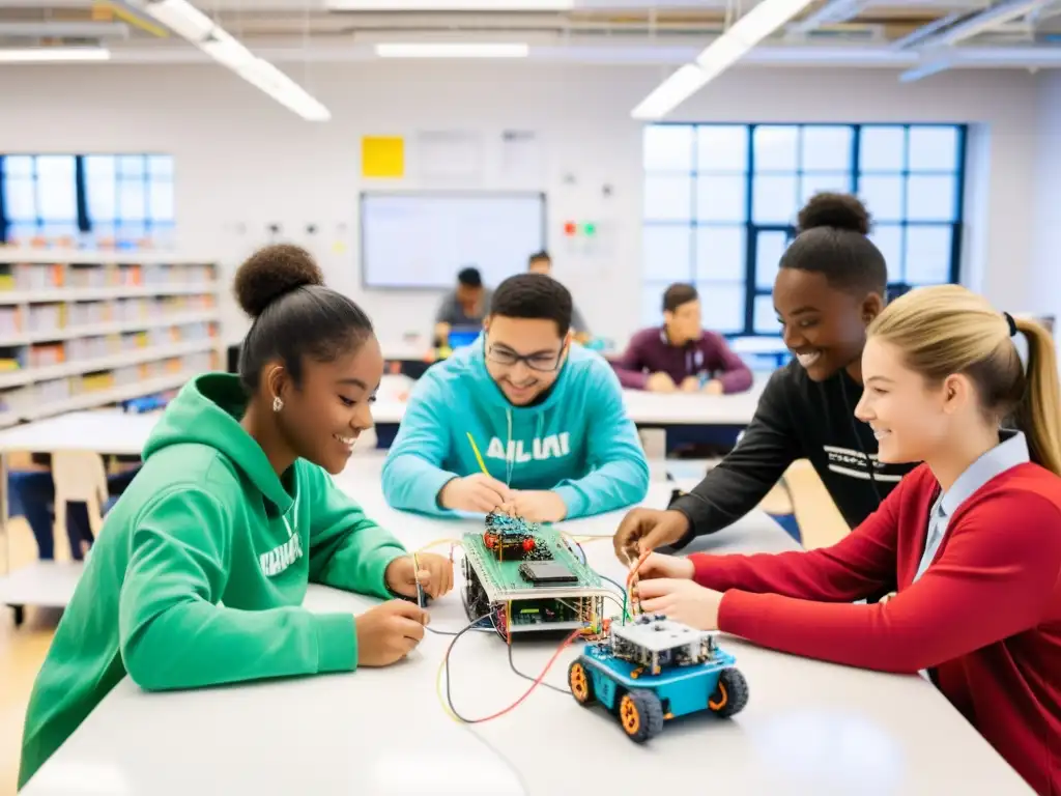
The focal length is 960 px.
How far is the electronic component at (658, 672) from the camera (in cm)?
110.9
